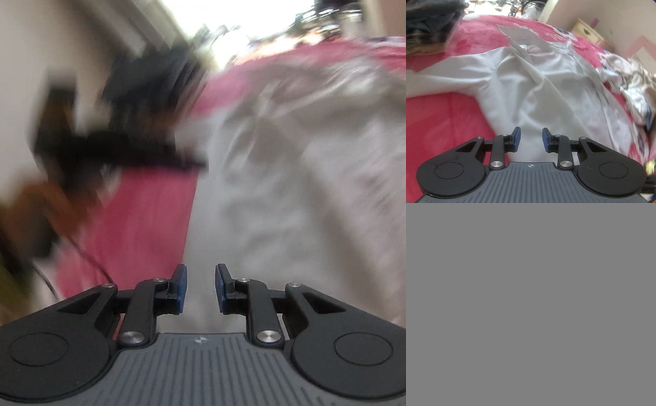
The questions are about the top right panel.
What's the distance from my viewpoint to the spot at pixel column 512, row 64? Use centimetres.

Maybe 23.4 centimetres.

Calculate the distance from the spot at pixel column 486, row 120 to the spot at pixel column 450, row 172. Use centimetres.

13.6 centimetres or so.

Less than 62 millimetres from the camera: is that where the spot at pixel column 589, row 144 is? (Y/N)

N

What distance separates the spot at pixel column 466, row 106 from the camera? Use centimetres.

The spot at pixel column 466, row 106 sits about 18.3 centimetres away.

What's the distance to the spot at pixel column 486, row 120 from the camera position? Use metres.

Close to 0.178 metres.

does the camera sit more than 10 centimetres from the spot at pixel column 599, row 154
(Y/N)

N

